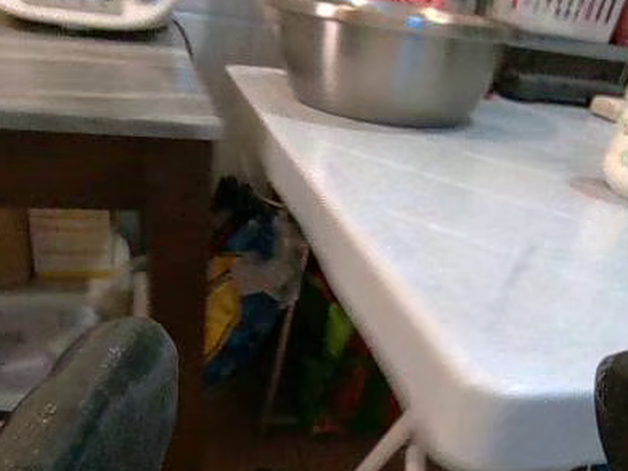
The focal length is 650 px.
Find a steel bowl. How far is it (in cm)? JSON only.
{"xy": [365, 58], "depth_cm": 61.8}
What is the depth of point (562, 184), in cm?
55.3
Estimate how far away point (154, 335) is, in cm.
9.4
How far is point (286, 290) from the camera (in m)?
1.014
